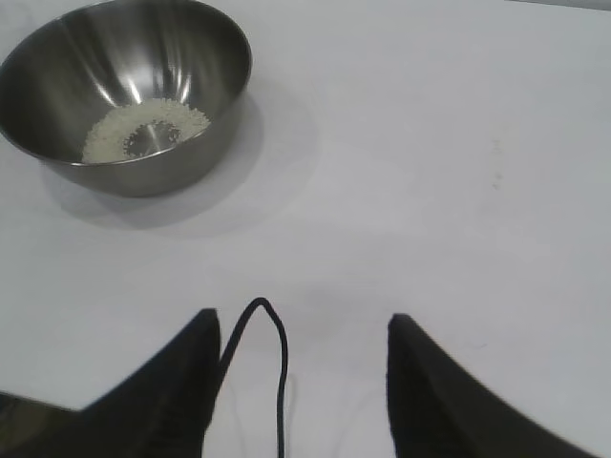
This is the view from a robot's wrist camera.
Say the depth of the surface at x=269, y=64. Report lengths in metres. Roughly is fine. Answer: About 0.49 m
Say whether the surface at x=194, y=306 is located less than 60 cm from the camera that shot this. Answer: Yes
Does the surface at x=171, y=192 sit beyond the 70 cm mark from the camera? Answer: No
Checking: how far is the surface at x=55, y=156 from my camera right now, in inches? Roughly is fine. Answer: About 15 in
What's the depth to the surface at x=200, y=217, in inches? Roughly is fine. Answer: About 15 in
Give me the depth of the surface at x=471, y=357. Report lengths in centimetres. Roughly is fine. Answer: About 31 cm
